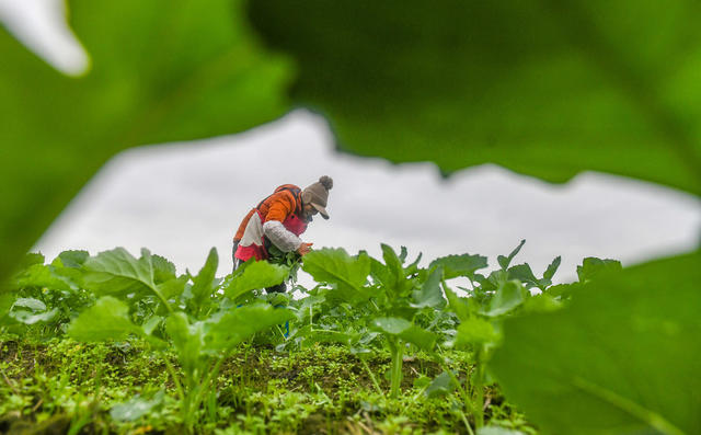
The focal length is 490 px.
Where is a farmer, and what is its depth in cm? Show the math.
Pixel: (280, 222)
Edges: (233, 265), (331, 179)
Apparent span = √((331 - 233)² + (265 - 179)²) = 130 px
Actual span ≈ 80.6 cm
Depth = focal length · actual span / apparent span = 490 · 80.6 / 130 = 303.8 cm
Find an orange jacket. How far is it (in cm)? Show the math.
Pixel: (275, 207)
Edges: (233, 237), (300, 191)
Apparent span = √((300 - 233)² + (237 - 191)²) = 81 px
Actual span ≈ 49.8 cm
Depth = focal length · actual span / apparent span = 490 · 49.8 / 81 = 301.3 cm
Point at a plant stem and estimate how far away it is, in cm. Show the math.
Pixel: (479, 389)
Edges: (478, 428), (480, 344)
Apparent span = √((480 - 478)² + (428 - 344)²) = 84 px
Actual span ≈ 16.5 cm
Depth = focal length · actual span / apparent span = 490 · 16.5 / 84 = 96.2 cm
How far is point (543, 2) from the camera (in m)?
0.54
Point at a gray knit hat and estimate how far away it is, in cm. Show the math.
Pixel: (319, 195)
Edges: (321, 216), (322, 175)
Apparent span = √((322 - 321)² + (216 - 175)²) = 41 px
Actual span ≈ 29.2 cm
Depth = focal length · actual span / apparent span = 490 · 29.2 / 41 = 349.0 cm
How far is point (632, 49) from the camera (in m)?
0.55
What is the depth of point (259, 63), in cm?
53.9
